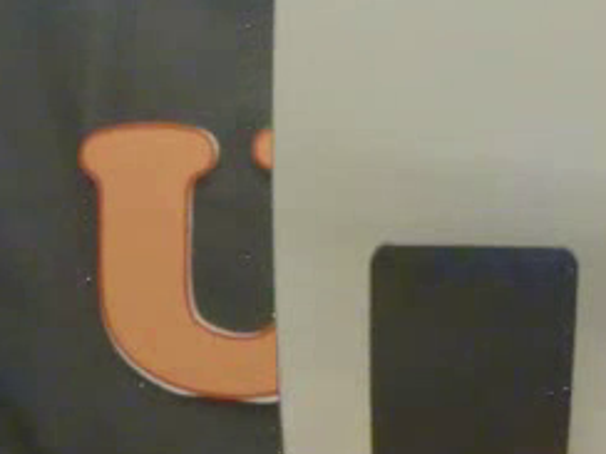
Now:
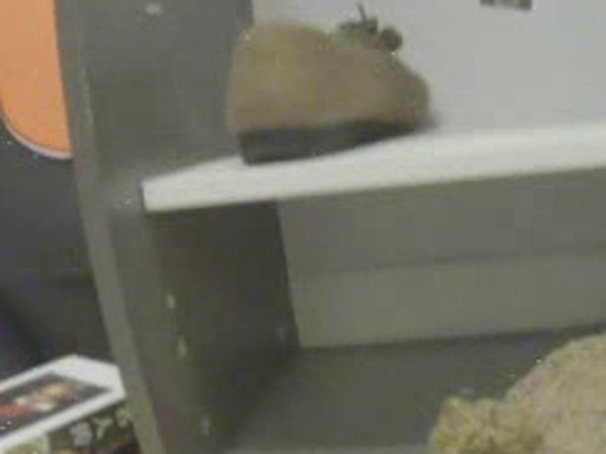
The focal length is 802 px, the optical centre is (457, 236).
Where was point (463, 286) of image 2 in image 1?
out of view
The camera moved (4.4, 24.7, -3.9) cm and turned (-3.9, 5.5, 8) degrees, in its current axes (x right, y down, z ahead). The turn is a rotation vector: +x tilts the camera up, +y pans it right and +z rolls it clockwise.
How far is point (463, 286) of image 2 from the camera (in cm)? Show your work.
Match in image 1: out of view, so can't triangulate
Estimated depth ≈ 68.2 cm
